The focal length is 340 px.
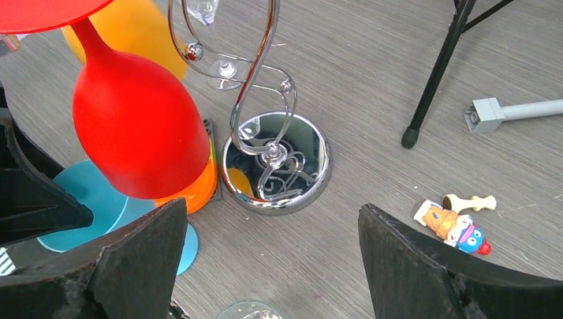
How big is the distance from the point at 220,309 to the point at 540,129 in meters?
0.454

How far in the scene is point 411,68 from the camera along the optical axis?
0.505m

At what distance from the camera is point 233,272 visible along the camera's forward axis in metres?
0.399

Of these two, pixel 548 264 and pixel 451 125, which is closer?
pixel 548 264

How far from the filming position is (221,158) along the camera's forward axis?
1.476 ft

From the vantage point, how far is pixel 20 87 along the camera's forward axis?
0.587 m

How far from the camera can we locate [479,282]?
61mm

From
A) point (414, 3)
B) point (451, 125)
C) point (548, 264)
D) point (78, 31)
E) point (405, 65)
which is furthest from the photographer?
point (414, 3)

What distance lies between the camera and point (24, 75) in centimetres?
59.9

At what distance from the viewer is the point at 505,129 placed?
1.453ft

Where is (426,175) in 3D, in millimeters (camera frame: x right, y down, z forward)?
(180, 20, 426)

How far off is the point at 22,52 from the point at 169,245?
708mm

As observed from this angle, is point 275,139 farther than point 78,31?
Yes

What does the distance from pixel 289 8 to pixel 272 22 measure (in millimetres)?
349

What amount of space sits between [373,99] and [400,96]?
0.038 meters

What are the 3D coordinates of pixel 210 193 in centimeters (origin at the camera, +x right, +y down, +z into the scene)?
(-8.9, 4.2, 42.4)

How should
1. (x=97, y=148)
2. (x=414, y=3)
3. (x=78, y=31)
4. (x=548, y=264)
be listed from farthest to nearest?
(x=414, y=3) → (x=548, y=264) → (x=97, y=148) → (x=78, y=31)

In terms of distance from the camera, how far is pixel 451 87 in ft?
1.583

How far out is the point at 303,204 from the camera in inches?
16.60

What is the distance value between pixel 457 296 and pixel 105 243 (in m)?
0.089

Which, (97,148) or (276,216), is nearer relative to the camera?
(97,148)

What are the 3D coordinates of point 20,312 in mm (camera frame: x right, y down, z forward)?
(-42, 24, 53)

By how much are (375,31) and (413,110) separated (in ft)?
0.513
